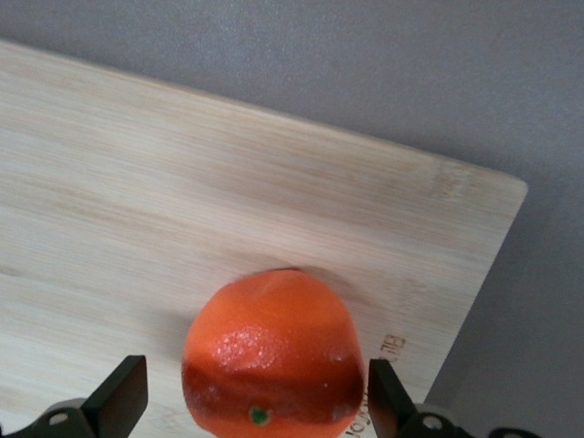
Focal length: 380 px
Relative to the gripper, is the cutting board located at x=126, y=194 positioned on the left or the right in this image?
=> Left.
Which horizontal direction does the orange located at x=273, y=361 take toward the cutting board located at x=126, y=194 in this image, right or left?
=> Left.
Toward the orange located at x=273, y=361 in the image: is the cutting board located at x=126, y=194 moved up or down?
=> Down.
